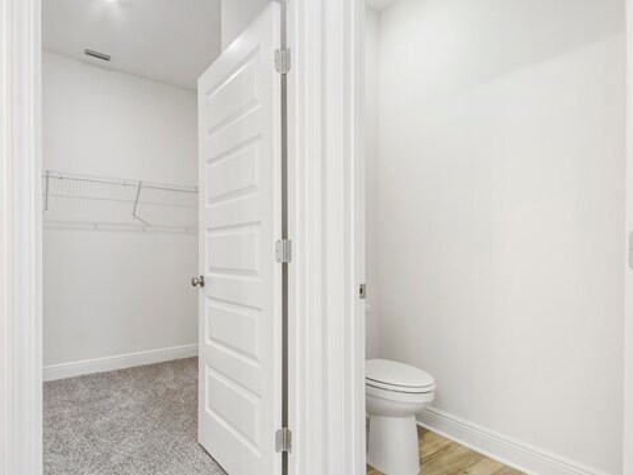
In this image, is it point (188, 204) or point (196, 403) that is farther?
point (188, 204)

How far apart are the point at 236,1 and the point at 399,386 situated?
6.67ft

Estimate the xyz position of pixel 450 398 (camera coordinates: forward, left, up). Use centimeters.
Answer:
(219, -71, -86)

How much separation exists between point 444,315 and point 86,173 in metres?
2.83

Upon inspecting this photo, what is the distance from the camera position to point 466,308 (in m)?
2.13

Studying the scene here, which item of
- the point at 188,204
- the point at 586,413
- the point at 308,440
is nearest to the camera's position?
the point at 308,440

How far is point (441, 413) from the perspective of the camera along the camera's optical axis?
2.22 m

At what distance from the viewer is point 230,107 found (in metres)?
1.80

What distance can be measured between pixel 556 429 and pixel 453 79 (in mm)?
1771

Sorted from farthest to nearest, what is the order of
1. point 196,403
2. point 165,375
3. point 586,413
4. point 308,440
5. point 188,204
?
point 188,204
point 165,375
point 196,403
point 586,413
point 308,440

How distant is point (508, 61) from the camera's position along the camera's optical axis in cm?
199

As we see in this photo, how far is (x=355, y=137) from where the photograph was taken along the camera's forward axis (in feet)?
4.83

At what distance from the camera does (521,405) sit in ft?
6.29

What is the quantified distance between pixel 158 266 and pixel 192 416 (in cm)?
153

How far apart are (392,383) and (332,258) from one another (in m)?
0.76

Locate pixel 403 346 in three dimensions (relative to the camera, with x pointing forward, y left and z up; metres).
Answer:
(2.44, -0.52, -0.65)

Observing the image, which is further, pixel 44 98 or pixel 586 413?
pixel 44 98

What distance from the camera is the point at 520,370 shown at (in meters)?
1.93

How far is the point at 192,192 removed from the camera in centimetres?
370

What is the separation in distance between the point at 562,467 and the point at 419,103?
75.9 inches

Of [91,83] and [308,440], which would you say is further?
[91,83]

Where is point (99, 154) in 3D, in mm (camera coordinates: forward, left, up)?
(3184, 1756, 669)

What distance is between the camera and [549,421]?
182 centimetres
